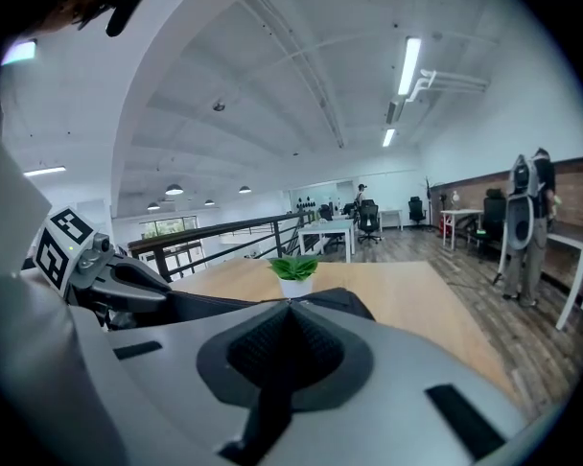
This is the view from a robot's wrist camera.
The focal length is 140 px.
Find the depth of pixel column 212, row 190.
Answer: ~234.6 inches
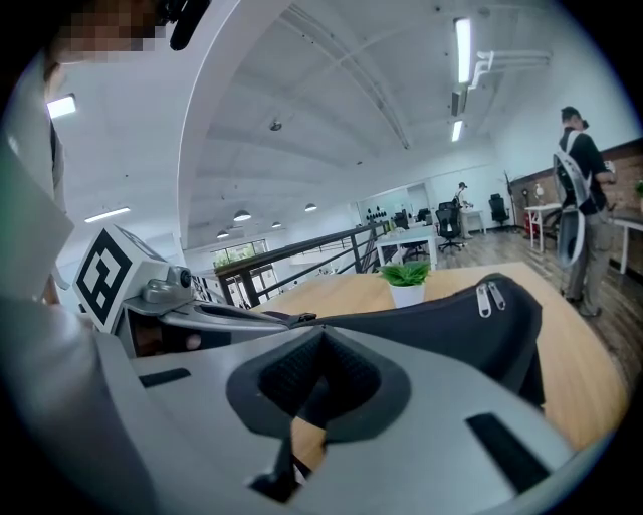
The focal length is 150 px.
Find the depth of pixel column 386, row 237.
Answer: ~88.8 inches
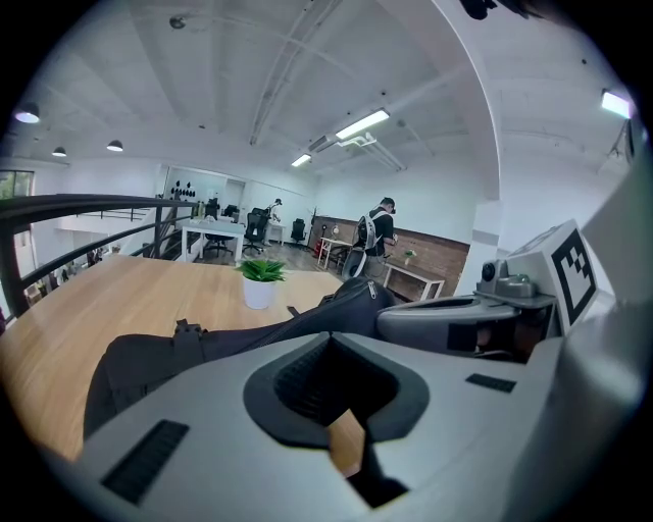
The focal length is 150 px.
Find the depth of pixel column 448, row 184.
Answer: ~87.1 inches
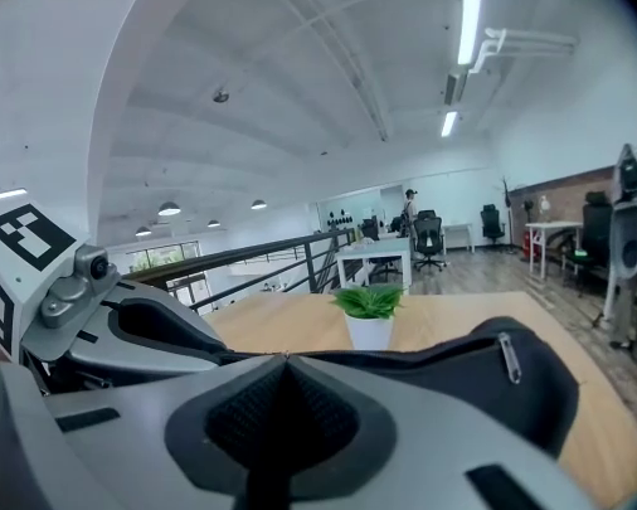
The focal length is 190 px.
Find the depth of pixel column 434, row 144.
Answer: ~178.7 inches
